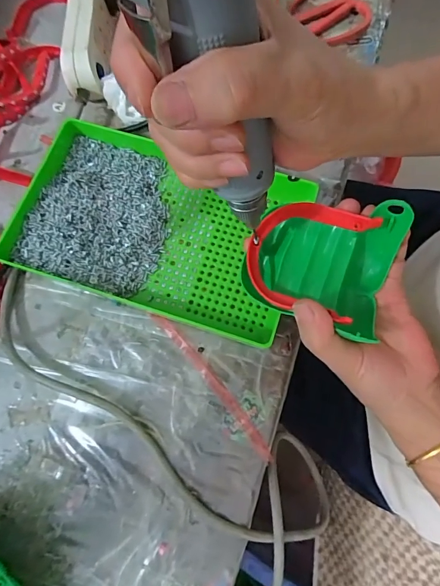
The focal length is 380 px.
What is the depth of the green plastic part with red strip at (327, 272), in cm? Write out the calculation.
Edge pixels: (241, 272), (389, 272)
Actual size: about 10.1 cm
Apparent size = 389 - 241 = 148 px
Depth = focal length * actual size / apparent size = 380 * 10.1 / 148 = 25.9 cm
